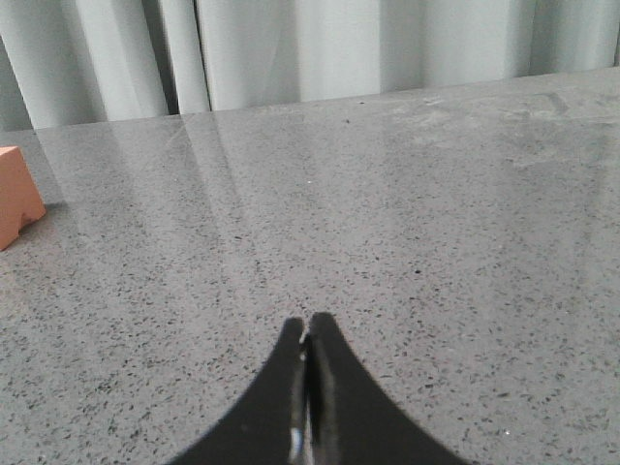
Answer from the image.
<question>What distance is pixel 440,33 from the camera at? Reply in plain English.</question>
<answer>About 60.8 centimetres from the camera.</answer>
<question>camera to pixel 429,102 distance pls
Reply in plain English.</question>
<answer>That's 57.1 centimetres.</answer>
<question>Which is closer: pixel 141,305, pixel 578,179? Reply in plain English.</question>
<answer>Pixel 141,305 is closer.</answer>
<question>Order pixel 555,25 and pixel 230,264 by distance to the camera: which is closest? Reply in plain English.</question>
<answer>Pixel 230,264 is closer to the camera.</answer>
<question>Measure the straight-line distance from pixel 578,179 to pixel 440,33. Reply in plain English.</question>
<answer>About 33.1 centimetres.</answer>
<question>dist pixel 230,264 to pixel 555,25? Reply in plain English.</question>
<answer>Around 54.3 centimetres.</answer>
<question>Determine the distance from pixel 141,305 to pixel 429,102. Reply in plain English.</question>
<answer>I get 42.7 centimetres.</answer>
